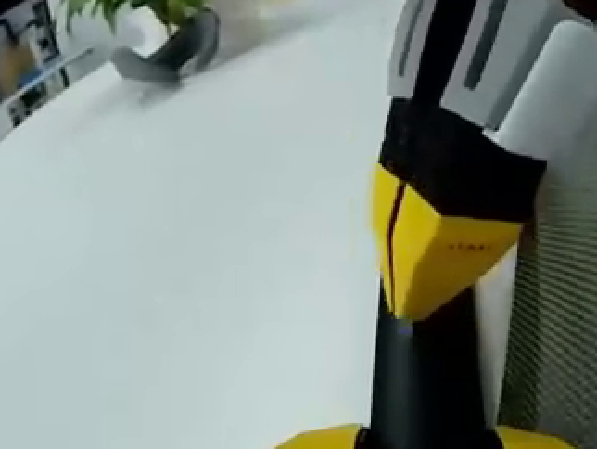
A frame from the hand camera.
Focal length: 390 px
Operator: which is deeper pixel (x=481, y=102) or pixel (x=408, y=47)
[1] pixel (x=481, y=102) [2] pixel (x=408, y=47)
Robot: 2
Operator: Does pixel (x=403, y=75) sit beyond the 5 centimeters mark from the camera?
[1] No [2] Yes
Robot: 2
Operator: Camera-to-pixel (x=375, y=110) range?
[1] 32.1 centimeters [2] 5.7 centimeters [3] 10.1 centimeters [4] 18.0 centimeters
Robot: 1
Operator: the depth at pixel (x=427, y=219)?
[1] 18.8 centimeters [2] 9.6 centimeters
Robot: 2
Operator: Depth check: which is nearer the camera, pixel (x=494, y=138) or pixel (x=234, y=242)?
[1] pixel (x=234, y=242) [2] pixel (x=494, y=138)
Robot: 2
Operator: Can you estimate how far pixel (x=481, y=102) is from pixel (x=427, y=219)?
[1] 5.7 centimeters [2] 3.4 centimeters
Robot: 2
